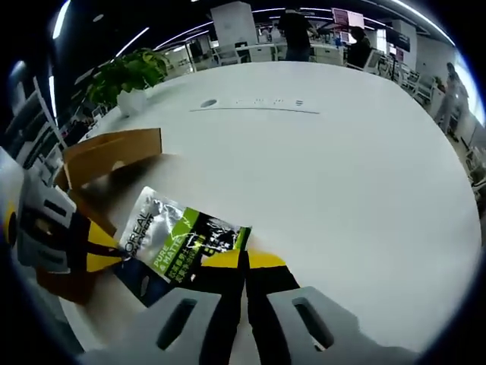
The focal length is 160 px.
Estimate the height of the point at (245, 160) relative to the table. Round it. Approximately 0 cm.
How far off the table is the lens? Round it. Approximately 13 cm.
